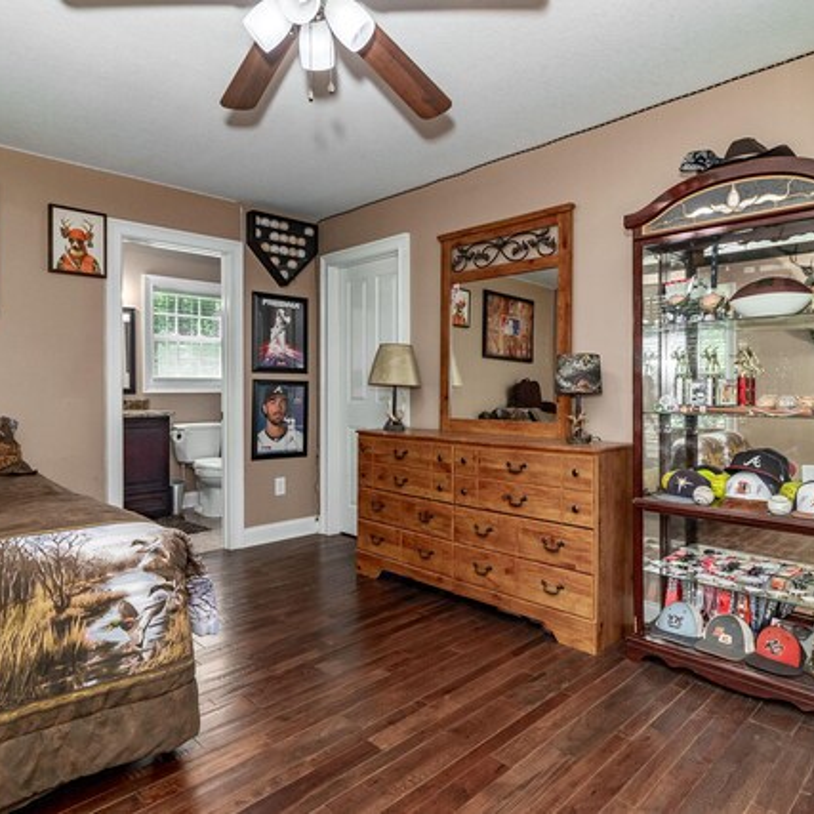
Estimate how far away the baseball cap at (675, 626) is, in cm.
253.7
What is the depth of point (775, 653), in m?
2.25
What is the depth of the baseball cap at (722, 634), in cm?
238.5
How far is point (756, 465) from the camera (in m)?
2.37
